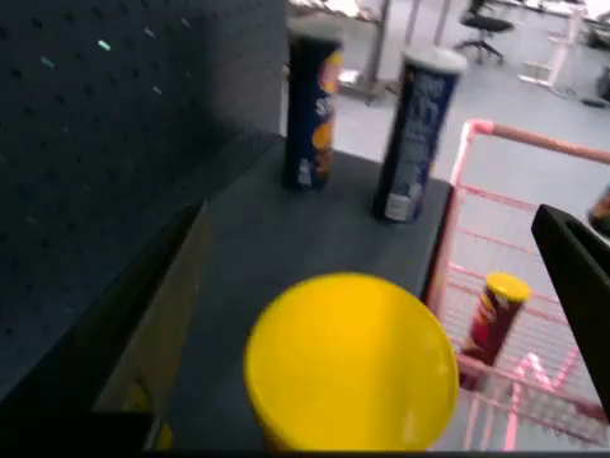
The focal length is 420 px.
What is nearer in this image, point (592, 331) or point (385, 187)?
point (592, 331)

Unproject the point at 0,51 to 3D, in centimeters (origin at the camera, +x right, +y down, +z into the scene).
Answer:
(-19.5, -11.5, 28.7)

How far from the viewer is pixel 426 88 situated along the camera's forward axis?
1.377 feet

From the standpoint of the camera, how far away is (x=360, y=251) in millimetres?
475

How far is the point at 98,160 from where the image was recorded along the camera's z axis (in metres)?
0.380

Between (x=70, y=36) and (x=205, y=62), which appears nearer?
(x=70, y=36)

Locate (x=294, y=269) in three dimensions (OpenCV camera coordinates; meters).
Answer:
(-0.011, 0.044, 0.448)

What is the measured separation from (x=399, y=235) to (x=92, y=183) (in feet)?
1.079

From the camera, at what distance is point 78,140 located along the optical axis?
1.170 ft

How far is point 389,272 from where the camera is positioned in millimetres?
445

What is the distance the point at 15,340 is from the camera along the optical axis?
0.342 meters

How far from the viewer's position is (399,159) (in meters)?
0.469

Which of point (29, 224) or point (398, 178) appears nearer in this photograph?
point (29, 224)

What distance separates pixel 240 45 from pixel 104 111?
236 mm

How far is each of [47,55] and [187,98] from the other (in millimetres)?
168

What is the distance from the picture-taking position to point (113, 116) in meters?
0.384

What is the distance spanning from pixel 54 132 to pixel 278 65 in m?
0.396
